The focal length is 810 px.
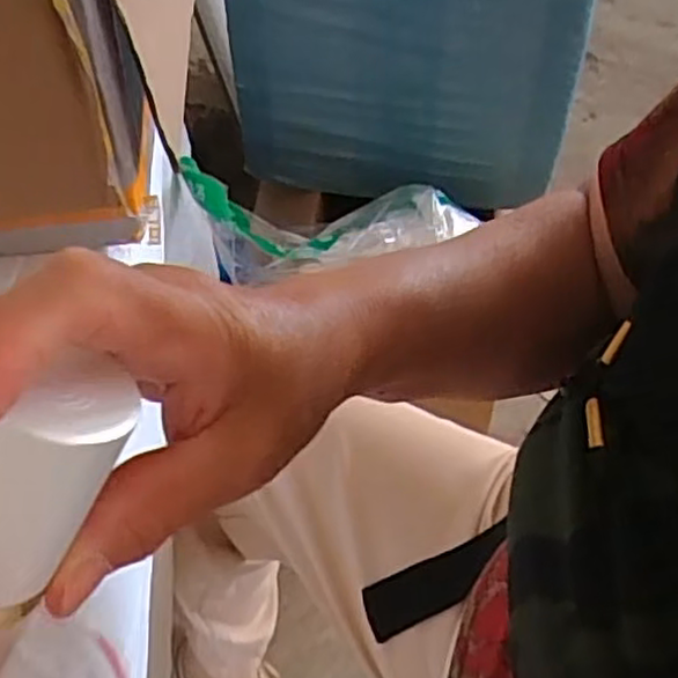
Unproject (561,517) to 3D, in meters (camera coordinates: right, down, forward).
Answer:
(0.075, 0.059, 0.277)

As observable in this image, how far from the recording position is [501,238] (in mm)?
353

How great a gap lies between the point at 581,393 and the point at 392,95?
0.769 m

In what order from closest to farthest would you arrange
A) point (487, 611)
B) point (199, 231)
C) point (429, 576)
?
point (487, 611), point (429, 576), point (199, 231)

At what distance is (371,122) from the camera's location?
3.304 ft

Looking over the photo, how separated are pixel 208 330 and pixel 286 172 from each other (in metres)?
0.928

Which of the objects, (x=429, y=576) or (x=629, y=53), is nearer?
(x=429, y=576)

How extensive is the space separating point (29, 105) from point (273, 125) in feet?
2.160

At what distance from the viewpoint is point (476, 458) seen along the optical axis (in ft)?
1.767

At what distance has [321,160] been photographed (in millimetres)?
1060

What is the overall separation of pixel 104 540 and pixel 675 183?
23.6cm

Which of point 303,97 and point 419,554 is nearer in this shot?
point 419,554

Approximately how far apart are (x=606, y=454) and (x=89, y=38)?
0.297m

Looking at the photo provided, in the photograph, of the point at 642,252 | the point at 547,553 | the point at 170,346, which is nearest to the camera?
the point at 170,346

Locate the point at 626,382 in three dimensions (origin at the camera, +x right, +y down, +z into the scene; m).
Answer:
(0.095, 0.014, 0.269)

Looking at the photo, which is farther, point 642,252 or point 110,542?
point 642,252

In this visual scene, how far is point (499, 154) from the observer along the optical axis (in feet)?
3.431

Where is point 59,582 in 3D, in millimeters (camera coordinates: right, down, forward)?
(-66, 57, 199)

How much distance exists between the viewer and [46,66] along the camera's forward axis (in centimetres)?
37.4

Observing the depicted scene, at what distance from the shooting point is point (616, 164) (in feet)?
1.070

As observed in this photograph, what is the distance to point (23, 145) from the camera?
1.352 ft

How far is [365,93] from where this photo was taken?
3.202ft

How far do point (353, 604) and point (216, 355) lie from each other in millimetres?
367
